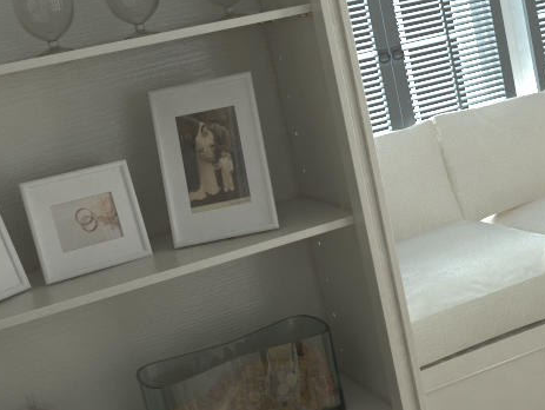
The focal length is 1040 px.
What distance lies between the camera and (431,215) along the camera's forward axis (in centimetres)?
315

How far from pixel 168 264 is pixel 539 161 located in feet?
5.60

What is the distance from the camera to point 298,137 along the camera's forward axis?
7.30 ft

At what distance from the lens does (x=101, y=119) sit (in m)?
2.14

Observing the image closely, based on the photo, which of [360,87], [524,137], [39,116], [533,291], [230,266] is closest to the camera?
[360,87]

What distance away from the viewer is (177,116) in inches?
80.5

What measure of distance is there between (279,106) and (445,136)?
1094 millimetres

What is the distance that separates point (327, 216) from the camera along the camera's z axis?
6.67 ft

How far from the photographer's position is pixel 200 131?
2035mm

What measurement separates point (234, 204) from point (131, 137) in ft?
0.97

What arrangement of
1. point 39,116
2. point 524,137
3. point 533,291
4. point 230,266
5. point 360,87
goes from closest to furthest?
point 360,87 → point 39,116 → point 230,266 → point 533,291 → point 524,137

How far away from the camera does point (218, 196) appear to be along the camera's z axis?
202 cm

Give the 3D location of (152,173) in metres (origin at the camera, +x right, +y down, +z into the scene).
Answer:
(-0.25, -0.07, 2.19)

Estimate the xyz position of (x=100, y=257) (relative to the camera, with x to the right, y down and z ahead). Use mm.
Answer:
(-318, 96, 2006)

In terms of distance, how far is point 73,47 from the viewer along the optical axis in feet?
6.92

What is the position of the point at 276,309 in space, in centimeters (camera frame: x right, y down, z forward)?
(1, 23, 231)

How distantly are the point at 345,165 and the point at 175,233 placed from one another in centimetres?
35

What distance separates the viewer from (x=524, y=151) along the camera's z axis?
3247 millimetres

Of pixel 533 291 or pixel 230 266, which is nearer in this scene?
pixel 230 266

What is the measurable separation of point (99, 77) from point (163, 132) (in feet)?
0.65

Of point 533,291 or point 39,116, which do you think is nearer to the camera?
point 39,116

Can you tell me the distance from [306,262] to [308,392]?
1.12 feet
